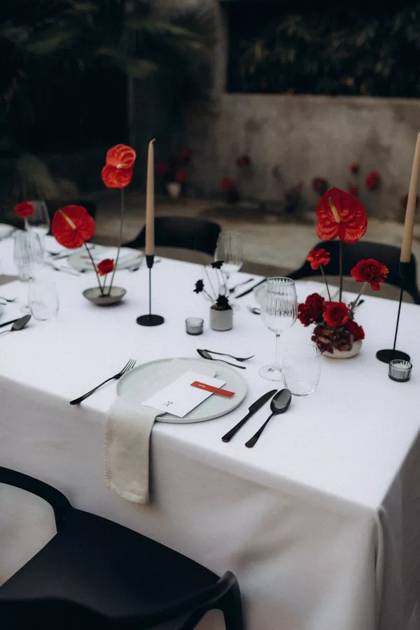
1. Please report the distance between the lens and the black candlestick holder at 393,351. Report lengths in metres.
The camera is 2.00 m from the black candlestick holder at 393,351.
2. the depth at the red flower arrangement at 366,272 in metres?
It's roughly 1.91 m from the lens.
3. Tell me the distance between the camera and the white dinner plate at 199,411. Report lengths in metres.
About 1.75 m.
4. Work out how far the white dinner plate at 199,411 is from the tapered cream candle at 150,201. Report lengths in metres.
roughly 0.56 m
